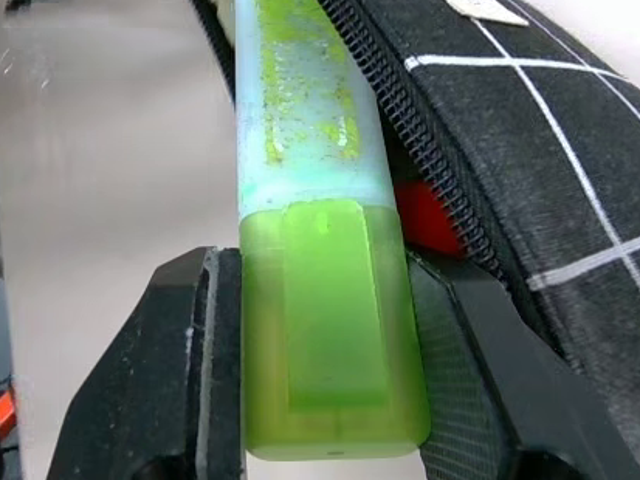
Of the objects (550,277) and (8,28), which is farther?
(8,28)

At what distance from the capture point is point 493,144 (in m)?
0.106

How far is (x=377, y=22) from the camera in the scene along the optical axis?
11.2 cm

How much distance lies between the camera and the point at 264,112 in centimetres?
10.3

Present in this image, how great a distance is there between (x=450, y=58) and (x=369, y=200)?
0.126 ft

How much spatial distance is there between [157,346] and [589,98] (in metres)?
0.105

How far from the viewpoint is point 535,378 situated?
69 millimetres

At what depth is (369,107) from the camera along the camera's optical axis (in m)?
0.106

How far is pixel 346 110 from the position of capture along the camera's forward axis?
0.104m

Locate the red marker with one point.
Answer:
[431, 217]

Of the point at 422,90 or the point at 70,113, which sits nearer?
the point at 422,90

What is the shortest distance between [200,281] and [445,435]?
0.121 ft

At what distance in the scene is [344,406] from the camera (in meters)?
0.079

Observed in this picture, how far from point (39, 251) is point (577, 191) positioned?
0.607 feet

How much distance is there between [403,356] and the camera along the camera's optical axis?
0.270ft

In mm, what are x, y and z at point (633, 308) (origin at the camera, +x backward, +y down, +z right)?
(-104, 11, 50)

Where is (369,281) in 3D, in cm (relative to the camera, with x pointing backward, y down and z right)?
(-8.6, 0.6, 0.7)

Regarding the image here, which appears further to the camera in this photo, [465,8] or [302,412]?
[465,8]
